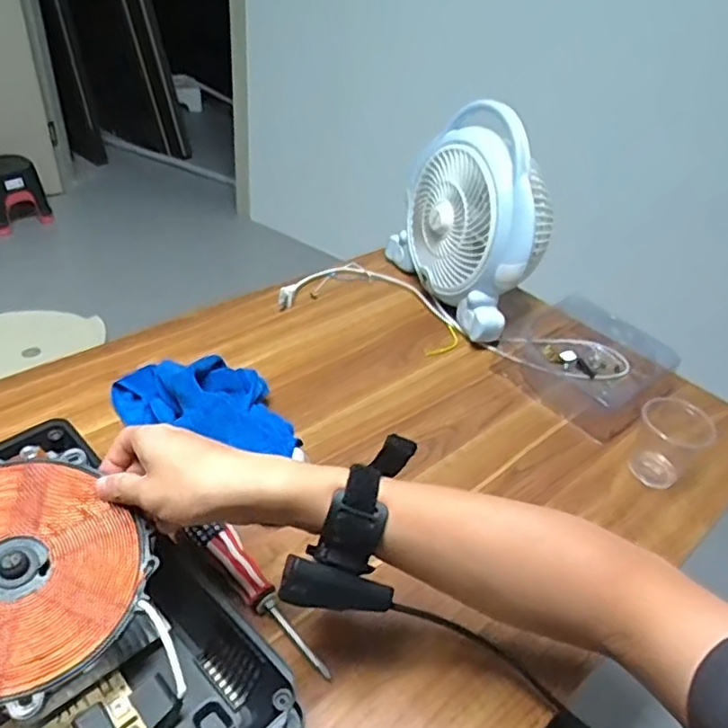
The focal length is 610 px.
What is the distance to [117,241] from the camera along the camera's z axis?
2516 mm

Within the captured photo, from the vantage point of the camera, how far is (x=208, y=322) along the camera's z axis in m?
0.789

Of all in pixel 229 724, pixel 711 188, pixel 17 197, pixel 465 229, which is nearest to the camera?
pixel 229 724

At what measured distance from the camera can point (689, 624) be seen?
1.125 ft

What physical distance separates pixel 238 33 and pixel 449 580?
98.84 inches

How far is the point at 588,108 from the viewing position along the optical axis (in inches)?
43.87

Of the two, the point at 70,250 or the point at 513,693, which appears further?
the point at 70,250

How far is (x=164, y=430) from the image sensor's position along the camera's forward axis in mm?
421

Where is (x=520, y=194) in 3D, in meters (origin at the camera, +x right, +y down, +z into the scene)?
(0.186, -0.200, 0.727)

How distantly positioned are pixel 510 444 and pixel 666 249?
391 mm

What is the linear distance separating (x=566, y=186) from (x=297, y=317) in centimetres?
56.5

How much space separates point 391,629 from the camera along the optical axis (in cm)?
48.3

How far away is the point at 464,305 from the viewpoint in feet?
2.639

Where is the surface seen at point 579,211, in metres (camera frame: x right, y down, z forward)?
(0.362, -0.256, 1.033)

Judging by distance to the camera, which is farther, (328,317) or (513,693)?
(328,317)

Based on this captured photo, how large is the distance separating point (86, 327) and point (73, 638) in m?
0.956

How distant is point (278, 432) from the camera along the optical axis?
1.818 ft

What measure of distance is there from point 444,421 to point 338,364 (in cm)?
15.1

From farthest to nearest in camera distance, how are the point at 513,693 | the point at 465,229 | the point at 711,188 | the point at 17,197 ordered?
the point at 17,197, the point at 465,229, the point at 711,188, the point at 513,693

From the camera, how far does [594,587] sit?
0.356 meters

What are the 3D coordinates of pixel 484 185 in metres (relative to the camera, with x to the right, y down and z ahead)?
(0.149, -0.220, 0.760)

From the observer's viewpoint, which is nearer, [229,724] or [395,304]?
[229,724]

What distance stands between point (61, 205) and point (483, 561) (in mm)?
2719
